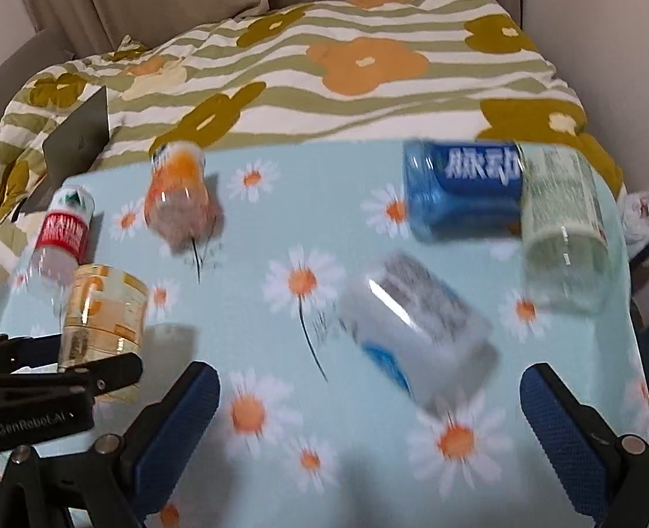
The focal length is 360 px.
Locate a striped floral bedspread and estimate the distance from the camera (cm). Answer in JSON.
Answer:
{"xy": [366, 60], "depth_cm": 77.1}

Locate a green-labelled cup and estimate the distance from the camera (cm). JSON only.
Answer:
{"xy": [565, 230], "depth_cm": 18.1}

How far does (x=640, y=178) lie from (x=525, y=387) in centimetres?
76.9

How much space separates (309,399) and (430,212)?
0.150 m

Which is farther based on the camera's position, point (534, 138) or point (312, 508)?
point (534, 138)

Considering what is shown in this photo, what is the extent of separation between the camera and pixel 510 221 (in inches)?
9.61

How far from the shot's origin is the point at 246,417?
22.2cm

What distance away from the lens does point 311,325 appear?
0.250 meters

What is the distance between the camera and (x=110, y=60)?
1.257m

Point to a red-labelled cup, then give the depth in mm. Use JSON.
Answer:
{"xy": [65, 235], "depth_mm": 303}

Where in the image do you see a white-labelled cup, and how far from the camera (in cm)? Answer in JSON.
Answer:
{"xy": [419, 329], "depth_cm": 17.1}

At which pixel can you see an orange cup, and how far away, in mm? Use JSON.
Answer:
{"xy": [179, 195], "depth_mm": 278}

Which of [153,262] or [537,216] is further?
[153,262]

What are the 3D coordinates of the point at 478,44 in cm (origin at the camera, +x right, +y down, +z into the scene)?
(37.5, -56.4, 72.8)

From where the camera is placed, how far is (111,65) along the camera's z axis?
1.192 meters

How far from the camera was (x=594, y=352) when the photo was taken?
7.38 inches

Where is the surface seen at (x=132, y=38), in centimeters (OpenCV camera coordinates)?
(-100.4, -111.6, 135.3)

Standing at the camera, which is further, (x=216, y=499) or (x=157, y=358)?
(x=157, y=358)

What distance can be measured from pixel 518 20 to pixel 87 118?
59.59 inches

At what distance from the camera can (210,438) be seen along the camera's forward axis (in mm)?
219

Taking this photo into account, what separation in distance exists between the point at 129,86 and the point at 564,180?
123.6 centimetres

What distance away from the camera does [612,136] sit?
24.21 inches

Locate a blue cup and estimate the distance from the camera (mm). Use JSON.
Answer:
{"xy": [460, 189], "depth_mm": 224}
